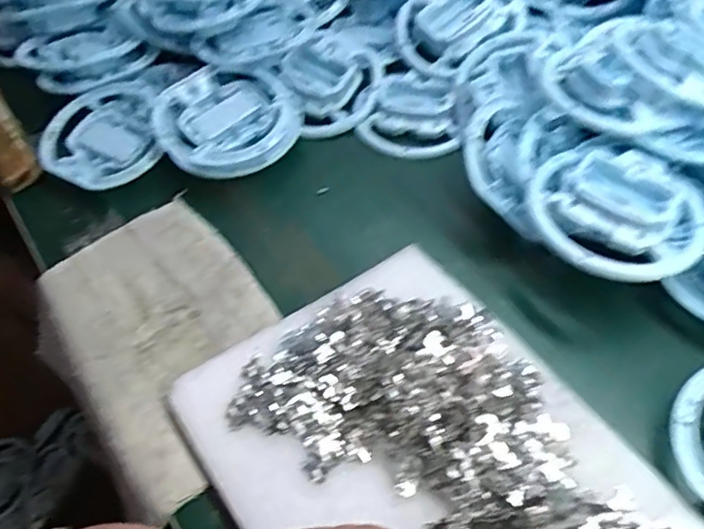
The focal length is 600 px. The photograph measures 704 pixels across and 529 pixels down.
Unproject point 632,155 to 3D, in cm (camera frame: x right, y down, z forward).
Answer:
(17.2, -6.7, 36.9)

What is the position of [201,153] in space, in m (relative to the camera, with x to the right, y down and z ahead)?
(-0.114, -0.084, 0.453)

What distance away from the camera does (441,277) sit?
1.284 feet

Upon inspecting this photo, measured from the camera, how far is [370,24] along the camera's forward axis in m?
0.58

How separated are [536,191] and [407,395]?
15.1 cm

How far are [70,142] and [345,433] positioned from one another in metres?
0.35

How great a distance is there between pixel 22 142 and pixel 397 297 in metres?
0.35

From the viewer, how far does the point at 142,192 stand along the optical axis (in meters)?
0.47

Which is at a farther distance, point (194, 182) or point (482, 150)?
point (194, 182)

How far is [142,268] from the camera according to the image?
43.0cm

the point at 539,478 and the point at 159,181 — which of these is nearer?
the point at 539,478

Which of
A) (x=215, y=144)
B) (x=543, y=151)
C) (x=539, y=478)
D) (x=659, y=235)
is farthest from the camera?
(x=215, y=144)

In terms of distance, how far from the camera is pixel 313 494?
12.57 inches

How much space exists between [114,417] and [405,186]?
265 millimetres

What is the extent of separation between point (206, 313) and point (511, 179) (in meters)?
0.22

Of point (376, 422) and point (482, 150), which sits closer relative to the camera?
point (376, 422)

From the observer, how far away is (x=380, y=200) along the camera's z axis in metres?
0.46

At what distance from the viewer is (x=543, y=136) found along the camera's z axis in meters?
0.41

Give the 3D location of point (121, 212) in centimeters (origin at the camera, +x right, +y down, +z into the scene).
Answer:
(-18.1, -4.1, 47.3)

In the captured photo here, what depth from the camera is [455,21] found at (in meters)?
0.50

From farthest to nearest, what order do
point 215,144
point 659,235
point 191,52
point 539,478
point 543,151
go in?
point 191,52, point 215,144, point 543,151, point 659,235, point 539,478

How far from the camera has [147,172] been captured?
18.59 inches

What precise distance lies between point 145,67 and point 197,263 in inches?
9.19
